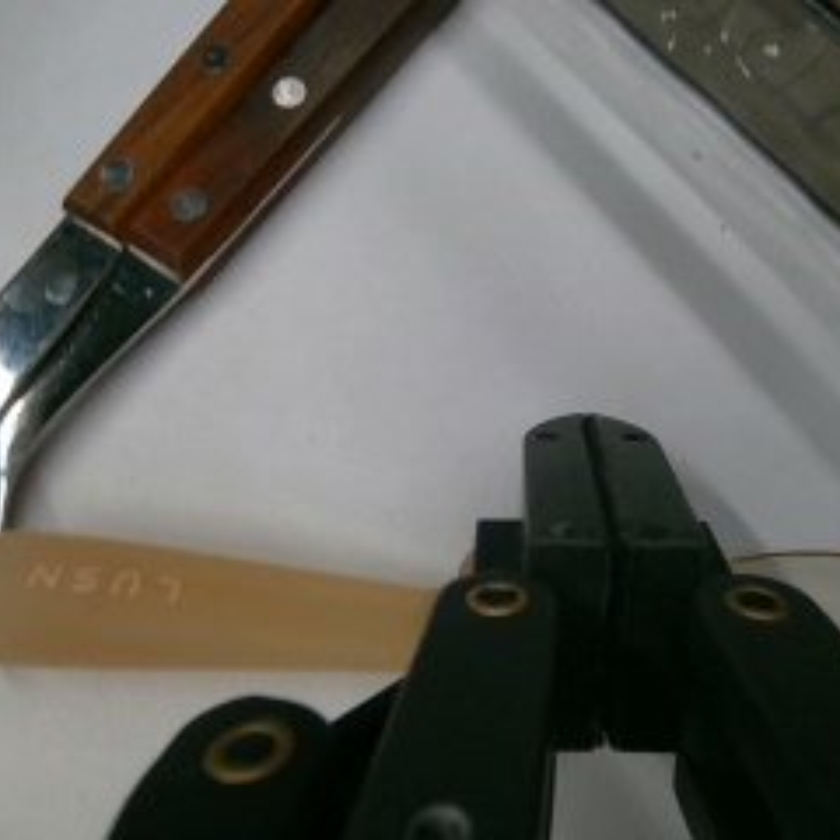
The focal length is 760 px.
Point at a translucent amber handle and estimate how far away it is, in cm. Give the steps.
Location: (15, 600)
Edge pixels: (163, 665), (164, 549)
Apparent size = sqrt((164 - 163)^2 + (665 - 549)^2) = 116 px
True size: about 1.5 cm
Depth = focal length * true size / apparent size = 760 * 1.5 / 116 = 9.8 cm
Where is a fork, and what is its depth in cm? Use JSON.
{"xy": [211, 148], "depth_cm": 12.7}
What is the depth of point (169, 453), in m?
0.12
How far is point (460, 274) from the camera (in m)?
0.13
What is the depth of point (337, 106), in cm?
13.4
